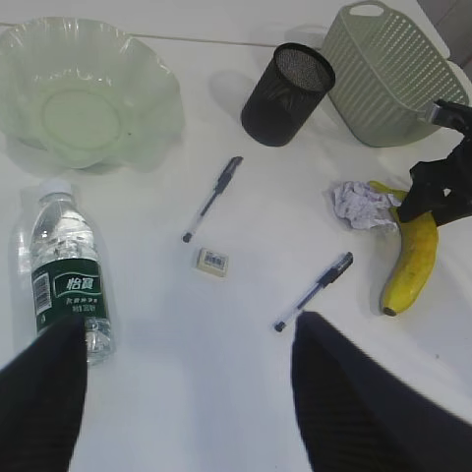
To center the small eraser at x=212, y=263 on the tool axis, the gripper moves 2.8 cm right and 15.4 cm down.
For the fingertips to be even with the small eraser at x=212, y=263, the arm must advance 36.0 cm.
